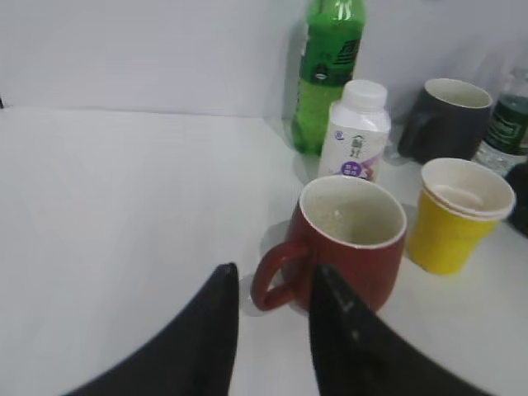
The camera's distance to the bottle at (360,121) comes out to 375mm.
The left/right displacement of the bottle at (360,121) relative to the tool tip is 85mm right.
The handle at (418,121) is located 404mm from the end effector's fingertips.
